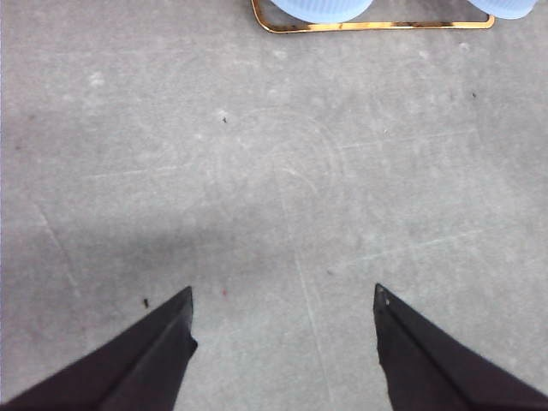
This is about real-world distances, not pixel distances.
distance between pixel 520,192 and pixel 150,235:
29 cm
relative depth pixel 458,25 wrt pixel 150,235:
12 cm
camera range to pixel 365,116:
30 cm
